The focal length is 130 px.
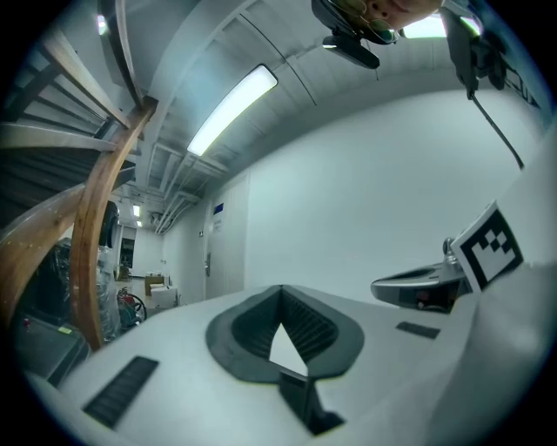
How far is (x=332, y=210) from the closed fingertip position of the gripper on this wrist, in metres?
0.617

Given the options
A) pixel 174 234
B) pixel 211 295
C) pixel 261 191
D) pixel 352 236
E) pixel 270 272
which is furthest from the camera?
pixel 174 234

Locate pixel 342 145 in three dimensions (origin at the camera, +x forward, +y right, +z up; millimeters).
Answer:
(671, 370, 463)

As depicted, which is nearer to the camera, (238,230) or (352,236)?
(352,236)

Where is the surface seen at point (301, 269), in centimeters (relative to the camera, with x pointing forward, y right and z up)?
(71.2, 12.1, -26.4)

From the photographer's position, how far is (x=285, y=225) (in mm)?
822

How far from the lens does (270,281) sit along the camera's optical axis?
830mm

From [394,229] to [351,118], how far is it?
28.48 inches

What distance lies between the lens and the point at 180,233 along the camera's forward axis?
7.256ft

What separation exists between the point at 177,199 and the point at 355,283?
7.940ft

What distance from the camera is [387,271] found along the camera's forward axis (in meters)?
0.466

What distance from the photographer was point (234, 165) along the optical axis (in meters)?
1.314

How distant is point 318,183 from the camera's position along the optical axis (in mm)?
729

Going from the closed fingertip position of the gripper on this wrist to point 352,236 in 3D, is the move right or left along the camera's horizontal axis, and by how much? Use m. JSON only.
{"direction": "right", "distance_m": 0.333}

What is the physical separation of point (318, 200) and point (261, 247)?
0.504 meters

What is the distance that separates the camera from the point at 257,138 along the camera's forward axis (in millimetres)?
1161

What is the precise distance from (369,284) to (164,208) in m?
3.206

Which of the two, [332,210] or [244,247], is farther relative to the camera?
[244,247]

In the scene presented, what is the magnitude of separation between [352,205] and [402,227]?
25.5 cm

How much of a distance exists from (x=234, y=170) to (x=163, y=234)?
3.396 meters

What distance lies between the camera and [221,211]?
1316mm

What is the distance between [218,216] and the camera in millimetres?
1332

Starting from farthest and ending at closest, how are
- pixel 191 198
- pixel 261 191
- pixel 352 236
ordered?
pixel 191 198 > pixel 261 191 > pixel 352 236

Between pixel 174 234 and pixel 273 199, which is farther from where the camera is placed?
pixel 174 234

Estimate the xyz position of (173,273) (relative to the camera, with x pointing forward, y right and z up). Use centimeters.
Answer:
(233.0, -234.9, -110.8)

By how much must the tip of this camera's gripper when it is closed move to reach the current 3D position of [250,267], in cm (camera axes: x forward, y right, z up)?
(84.5, -23.5, -28.8)

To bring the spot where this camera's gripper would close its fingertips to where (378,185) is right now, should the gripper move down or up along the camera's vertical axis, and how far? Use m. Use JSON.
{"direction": "up", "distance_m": 0.234}
